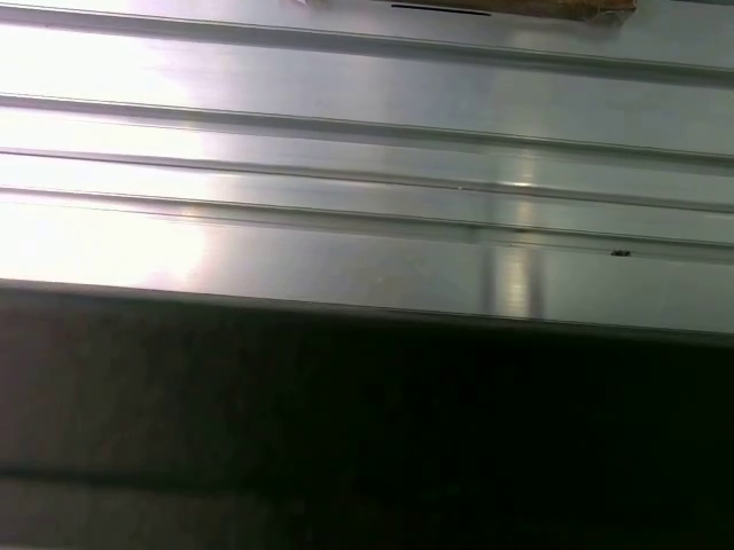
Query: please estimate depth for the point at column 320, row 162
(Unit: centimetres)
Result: Approx. 20.3 cm
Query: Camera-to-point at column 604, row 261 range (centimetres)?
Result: Approx. 20.7 cm
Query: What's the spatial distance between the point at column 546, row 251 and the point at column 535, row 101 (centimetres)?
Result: Approx. 6.8 cm
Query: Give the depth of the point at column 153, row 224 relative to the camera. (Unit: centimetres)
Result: Approx. 20.3 cm
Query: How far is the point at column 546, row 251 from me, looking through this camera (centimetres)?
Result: Approx. 20.7 cm
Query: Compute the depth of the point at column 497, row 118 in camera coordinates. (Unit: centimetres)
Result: Approx. 20.4 cm
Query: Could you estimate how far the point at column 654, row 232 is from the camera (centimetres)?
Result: Approx. 20.7 cm
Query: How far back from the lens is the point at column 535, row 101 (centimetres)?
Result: Approx. 20.4 cm
